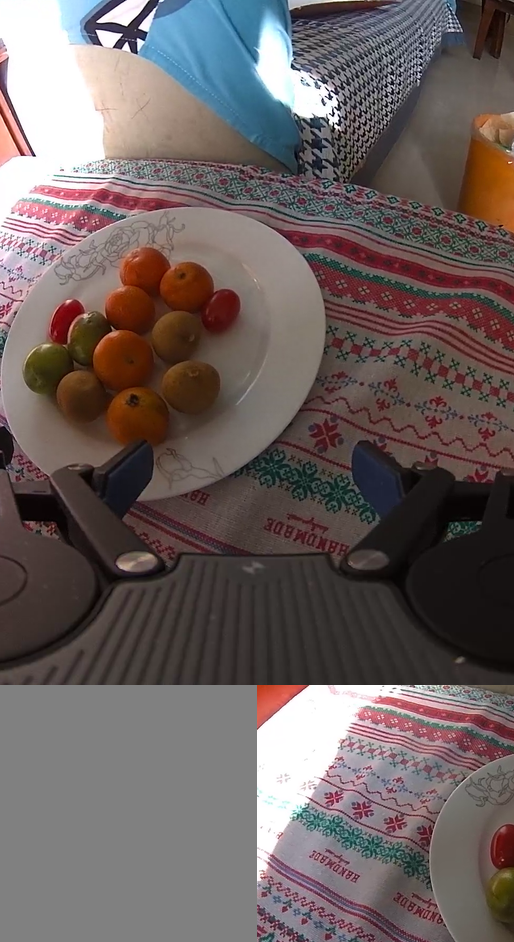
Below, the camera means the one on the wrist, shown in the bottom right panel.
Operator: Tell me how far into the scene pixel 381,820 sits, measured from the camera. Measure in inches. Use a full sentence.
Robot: Pixel 381,820 appears at a camera distance of 10.2 in.
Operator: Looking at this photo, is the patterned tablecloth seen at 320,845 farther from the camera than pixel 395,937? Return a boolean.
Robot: True
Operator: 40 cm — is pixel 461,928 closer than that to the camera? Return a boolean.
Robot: True
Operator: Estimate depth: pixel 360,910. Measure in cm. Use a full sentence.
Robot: Pixel 360,910 sits 21.1 cm from the camera.
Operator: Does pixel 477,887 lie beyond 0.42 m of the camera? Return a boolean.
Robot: False
